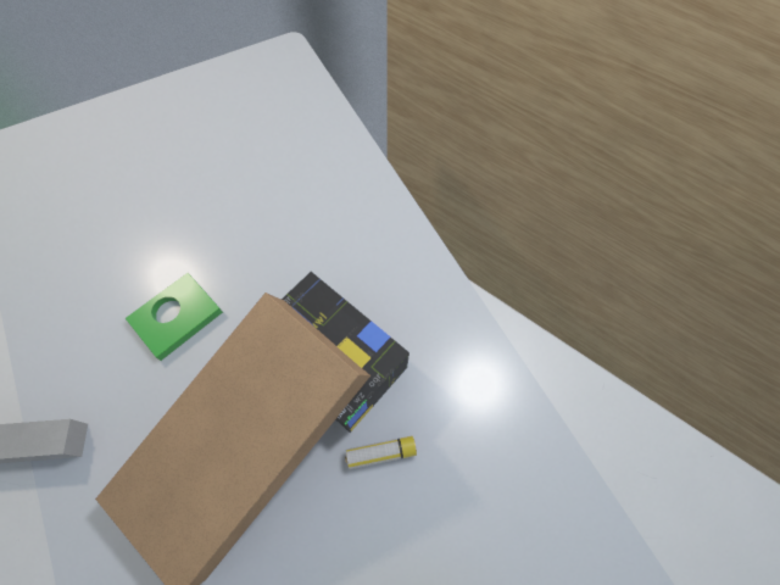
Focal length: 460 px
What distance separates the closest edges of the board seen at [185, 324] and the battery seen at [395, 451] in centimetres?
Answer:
approximately 15.4 cm
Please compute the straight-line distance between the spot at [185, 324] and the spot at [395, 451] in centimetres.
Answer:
approximately 19.5 cm
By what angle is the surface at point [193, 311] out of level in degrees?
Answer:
approximately 0 deg
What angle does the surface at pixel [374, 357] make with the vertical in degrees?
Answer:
approximately 90 deg
